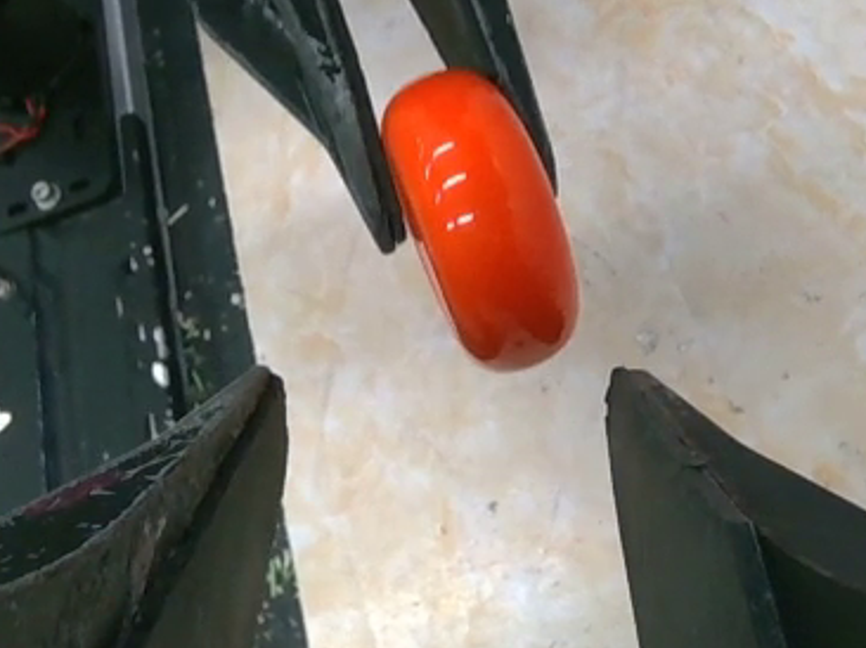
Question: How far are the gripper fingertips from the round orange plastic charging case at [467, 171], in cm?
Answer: Approx. 3.7 centimetres

